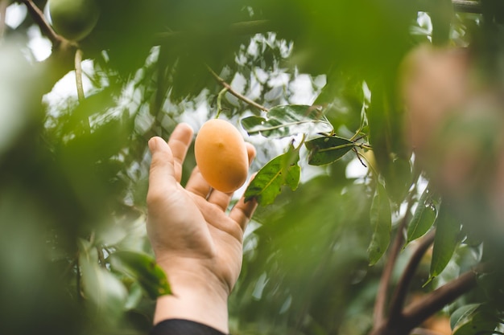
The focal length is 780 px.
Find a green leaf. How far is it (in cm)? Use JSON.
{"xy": [288, 121], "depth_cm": 70.8}
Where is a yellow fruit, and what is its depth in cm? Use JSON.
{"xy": [221, 155], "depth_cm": 79.2}
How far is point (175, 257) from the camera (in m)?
0.800
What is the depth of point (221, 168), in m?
0.791
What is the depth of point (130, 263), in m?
0.562
